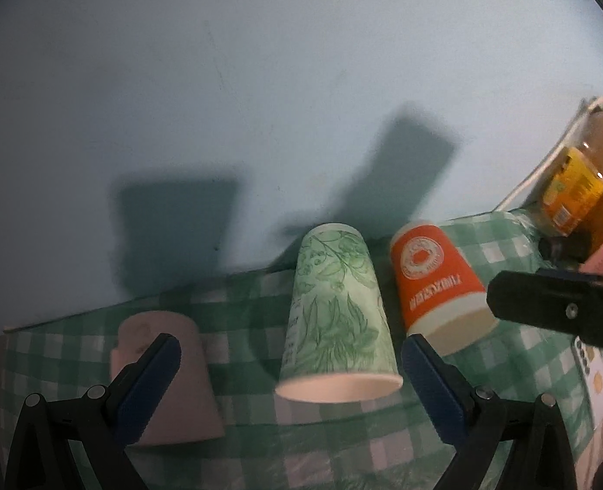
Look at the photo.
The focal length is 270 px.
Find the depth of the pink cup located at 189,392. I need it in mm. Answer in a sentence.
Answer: The pink cup located at 189,392 is at a depth of 147 millimeters.
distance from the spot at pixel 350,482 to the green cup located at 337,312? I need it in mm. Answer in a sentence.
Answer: The green cup located at 337,312 lies at a distance from the spot at pixel 350,482 of about 147 millimeters.
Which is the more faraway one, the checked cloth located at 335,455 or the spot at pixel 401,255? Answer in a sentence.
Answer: Between the checked cloth located at 335,455 and the spot at pixel 401,255, the greater distance from the camera belongs to the spot at pixel 401,255.
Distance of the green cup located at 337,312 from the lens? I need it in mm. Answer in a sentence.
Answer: In this image, the depth of the green cup located at 337,312 is roughly 158 millimeters.
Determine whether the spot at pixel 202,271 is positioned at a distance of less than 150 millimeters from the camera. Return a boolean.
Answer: False
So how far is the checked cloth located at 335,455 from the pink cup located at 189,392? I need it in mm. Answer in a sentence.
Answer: Measured in 3D, the distance from the checked cloth located at 335,455 to the pink cup located at 189,392 is 124 millimeters.
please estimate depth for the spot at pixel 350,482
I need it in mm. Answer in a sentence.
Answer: The depth of the spot at pixel 350,482 is 146 millimeters.
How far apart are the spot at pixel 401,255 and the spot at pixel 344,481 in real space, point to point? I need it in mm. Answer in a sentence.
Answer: The estimated distance from the spot at pixel 344,481 to the spot at pixel 401,255 is 197 millimeters.
